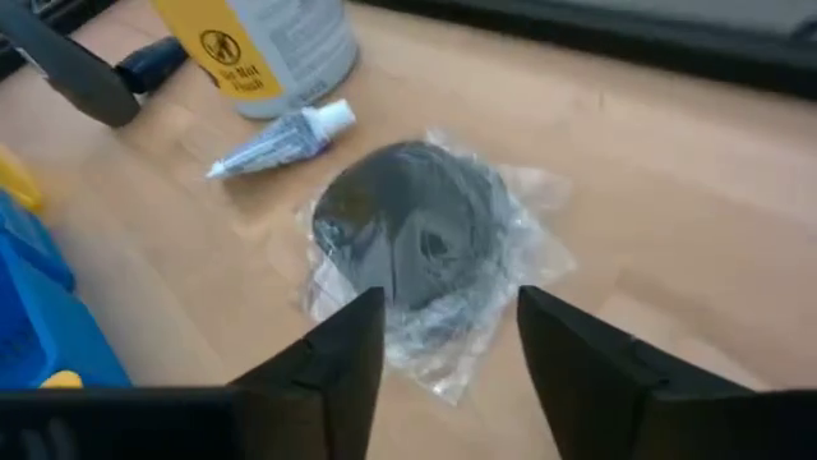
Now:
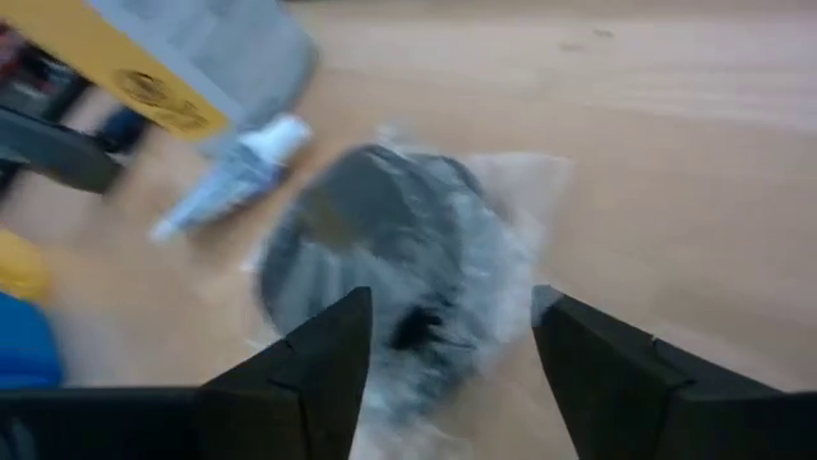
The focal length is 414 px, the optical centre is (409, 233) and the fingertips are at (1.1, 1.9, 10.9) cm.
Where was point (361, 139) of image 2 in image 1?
[399, 133]
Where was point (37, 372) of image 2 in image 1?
[49, 277]
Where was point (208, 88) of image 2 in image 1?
[276, 61]
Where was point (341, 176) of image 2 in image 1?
[389, 162]
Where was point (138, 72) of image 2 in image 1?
[226, 34]
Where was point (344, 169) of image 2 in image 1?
[392, 156]
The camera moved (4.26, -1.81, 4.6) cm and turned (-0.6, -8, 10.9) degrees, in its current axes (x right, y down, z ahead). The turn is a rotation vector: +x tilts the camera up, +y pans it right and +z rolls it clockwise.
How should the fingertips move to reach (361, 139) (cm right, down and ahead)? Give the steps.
Match in image 1: (399, 133)
Lens distortion: small
Corrected for the turn = (399, 133) rotated by (0.6, 8, -10.9) degrees = (437, 126)
Disparity in x = 437 - 361 = 76 px
Pixels from centre = 437 - 409 = 28 px
Depth = (focal length * move right - pixels from centre * move ahead) / disparity = (414 * 4.26 - 28 * 4.6) / 76 = (1763.64 - 128.8) / 76 = 1634.84 / 76 = 21.5 cm
Right of the camera = (x - centre x) * depth / focal length = (361 - 409) * 21.5 / 414 = -2.5 cm
Down from the camera = (y - centre y) * depth / focal length = (139 - 233) * 21.5 / 414 = -4.9 cm
Offset = (right, down, depth) - fingertips = (-2.5, -4.9, 21.5) - (1.1, 1.9, 10.9) = (-3.6, -6.8, 10.6) cm
Between the fingers? no
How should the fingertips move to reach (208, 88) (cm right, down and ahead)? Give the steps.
Match in image 1: (276, 61)
Lens distortion: small
Corrected for the turn = (276, 61) rotated by (0.6, 8, -10.9) degrees = (308, 85)
Disparity in x = 308 - 208 = 100 px
Pixels from centre = 308 - 409 = -101 px
Depth = (focal length * move right - pixels from centre * move ahead) / disparity = (414 * 4.26 - (-101) * 4.6) / 100 = (1763.64 - (-464.6)) / 100 = 2228.24 / 100 = 22.3 cm
Right of the camera = (x - centre x) * depth / focal length = (208 - 409) * 22.3 / 414 = -10.8 cm
Down from the camera = (y - centre y) * depth / focal length = (88 - 233) * 22.3 / 414 = -7.8 cm
Offset = (right, down, depth) - fingertips = (-10.8, -7.8, 22.3) - (1.1, 1.9, 10.9) = (-11.9, -9.7, 11.4) cm
Between the fingers? no
